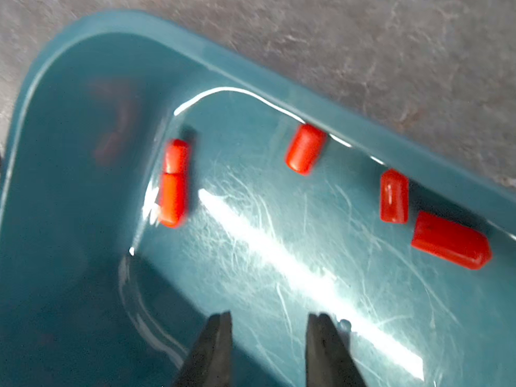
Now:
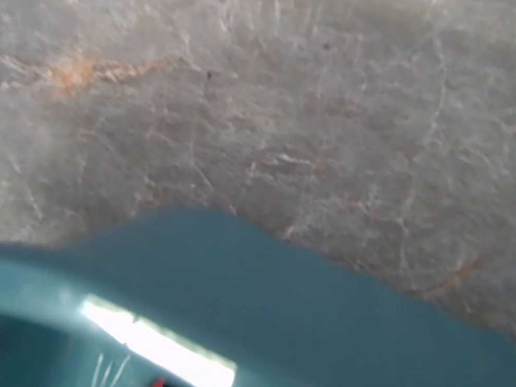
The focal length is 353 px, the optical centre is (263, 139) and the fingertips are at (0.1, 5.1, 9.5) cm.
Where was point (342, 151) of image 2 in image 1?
[328, 32]
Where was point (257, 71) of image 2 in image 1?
out of view
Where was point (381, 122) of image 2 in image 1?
[356, 11]
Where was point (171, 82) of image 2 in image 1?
out of view
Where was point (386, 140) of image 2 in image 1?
[359, 25]
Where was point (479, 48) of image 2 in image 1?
out of view
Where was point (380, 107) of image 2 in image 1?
[357, 0]
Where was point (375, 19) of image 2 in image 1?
out of view
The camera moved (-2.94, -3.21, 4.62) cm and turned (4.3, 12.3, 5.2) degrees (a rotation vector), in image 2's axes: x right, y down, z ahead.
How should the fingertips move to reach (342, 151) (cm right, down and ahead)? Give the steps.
In image 1: (328, 32)
Lens distortion: small
Without the rotation = (328, 32) rotated by (-4.3, -12.3, -5.2) degrees = (243, 60)
Parallax in x = 243 − 342 = -99 px
Pixels from centre = 243 − 263 = -20 px
Depth = (focal length × move right − pixels from centre × move ahead) ÷ parallax = (353 × (-2.94) − (-20) × 4.62) ÷ (-99) = (-1037.82 − (-92.4)) ÷ (-99) = -945.42 ÷ (-99) = 9.5 cm
Right of the camera = (x − centre x) × depth ÷ focal length = (342 − 263) × 9.5 ÷ 353 = 2.1 cm
Down from the camera = (y − centre y) × depth ÷ focal length = (151 − 139) × 9.5 ÷ 353 = 0.3 cm
Offset = (right, down, depth) − fingertips = (2.1, 0.3, 9.5) − (0.1, 5.1, 9.5) = (2.0, -4.8, 0.0) cm
Would the fingertips close on that exact spot? no
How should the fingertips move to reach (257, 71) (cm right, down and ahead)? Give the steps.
In image 1: out of view, so can't triangulate
Depth by eye ≈ 9.8 cm
Right of the camera = (x − centre x) × depth ÷ focal length = (257 − 263) × 9.8 ÷ 353 = -0.2 cm
Down from the camera = (y − centre y) × depth ÷ focal length = (71 − 139) × 9.8 ÷ 353 = -1.9 cm
Offset = (right, down, depth) − fingertips = (-0.2, -1.9, 9.8) − (0.1, 5.1, 9.5) = (-0.3, -7.0, 0.3) cm
Would the fingertips close on that exact spot? no
